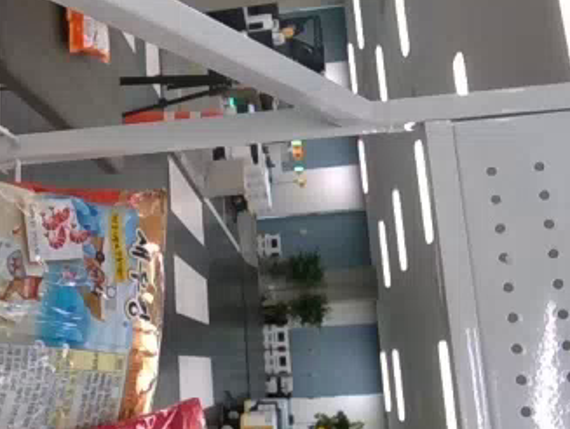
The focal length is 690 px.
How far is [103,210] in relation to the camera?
38.2 cm

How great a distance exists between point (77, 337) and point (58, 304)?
2.0 centimetres

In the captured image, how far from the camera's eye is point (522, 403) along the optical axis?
1.262ft

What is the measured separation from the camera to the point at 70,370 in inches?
13.68

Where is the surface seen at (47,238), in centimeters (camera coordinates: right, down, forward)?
(-12.8, 1.3, 35.8)

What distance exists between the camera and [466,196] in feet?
1.347

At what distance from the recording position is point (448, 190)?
0.410 meters

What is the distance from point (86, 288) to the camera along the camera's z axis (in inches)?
14.26

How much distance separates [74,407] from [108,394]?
2.0 centimetres

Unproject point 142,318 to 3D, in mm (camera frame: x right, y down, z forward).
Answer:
(-81, 59, 381)

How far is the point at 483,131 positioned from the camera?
0.421 m

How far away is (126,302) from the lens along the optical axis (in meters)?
0.374

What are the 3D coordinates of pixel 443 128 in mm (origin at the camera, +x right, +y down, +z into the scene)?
(91, -50, 419)

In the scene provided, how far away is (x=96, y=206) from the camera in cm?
38.0

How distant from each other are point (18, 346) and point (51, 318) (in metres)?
0.022

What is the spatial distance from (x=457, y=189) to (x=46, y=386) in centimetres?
25.3
